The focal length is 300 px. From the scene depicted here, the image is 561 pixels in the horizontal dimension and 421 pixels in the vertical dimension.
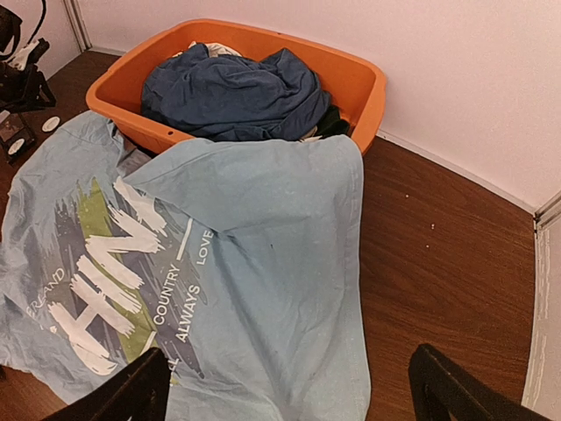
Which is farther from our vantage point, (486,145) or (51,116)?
(51,116)

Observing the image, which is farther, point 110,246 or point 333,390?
point 110,246

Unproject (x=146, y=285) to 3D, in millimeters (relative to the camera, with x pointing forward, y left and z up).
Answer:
(314, 161, -90)

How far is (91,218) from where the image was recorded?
0.35m

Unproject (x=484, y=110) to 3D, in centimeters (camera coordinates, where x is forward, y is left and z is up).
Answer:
(37.7, -31.3, 15.4)

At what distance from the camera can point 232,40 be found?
0.46 meters

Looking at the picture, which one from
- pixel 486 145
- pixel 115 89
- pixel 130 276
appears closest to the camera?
pixel 130 276

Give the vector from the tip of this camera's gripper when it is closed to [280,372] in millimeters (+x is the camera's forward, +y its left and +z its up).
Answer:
(184, 6, -115)

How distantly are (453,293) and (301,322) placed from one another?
0.696 feet

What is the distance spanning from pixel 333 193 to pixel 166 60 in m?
0.37

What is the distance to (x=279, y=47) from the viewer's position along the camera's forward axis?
1.446 ft

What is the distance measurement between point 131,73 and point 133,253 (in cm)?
27.8

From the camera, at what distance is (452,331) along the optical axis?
0.31 m

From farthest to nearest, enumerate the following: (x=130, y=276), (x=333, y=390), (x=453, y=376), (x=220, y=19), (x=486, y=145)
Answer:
(x=220, y=19) → (x=486, y=145) → (x=130, y=276) → (x=333, y=390) → (x=453, y=376)

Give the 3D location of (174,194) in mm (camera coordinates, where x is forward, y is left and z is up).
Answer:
(332, 128, 16)

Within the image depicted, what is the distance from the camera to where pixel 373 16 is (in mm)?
353

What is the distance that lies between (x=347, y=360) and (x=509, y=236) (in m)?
0.34

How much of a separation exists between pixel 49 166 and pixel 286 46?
44.0 centimetres

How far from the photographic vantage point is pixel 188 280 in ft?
1.06

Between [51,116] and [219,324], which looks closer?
[219,324]

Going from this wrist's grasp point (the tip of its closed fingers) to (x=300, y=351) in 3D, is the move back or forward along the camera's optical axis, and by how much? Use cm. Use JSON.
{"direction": "forward", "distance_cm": 18.7}

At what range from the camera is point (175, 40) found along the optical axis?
1.449ft

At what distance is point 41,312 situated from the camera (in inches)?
9.94

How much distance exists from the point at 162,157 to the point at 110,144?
19.8 cm

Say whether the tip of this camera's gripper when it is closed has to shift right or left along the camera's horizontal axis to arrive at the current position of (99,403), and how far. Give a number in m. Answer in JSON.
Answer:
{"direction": "left", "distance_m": 0.049}

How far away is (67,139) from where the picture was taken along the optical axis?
0.40m

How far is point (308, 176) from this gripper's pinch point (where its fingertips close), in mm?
202
